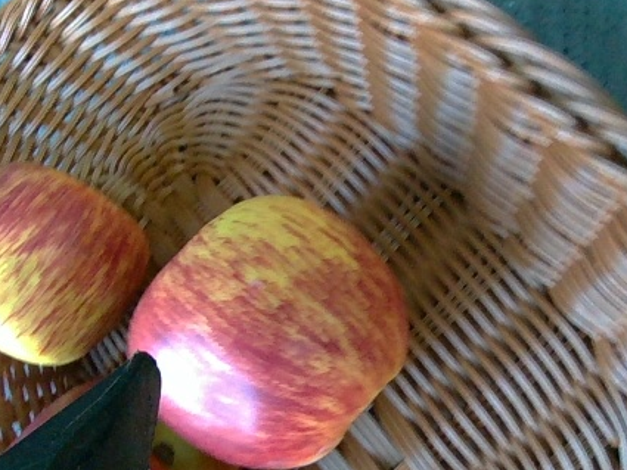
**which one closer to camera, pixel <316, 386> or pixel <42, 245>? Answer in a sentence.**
Of pixel <316, 386> and pixel <42, 245>, the shallower in depth is pixel <316, 386>.

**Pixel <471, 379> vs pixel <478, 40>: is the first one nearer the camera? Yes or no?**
no

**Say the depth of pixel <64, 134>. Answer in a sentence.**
From the viewpoint of this photo, pixel <64, 134> is 247 mm away.

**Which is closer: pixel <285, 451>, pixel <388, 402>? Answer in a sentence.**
Measured from the camera, the closer of pixel <285, 451> and pixel <388, 402> is pixel <285, 451>.

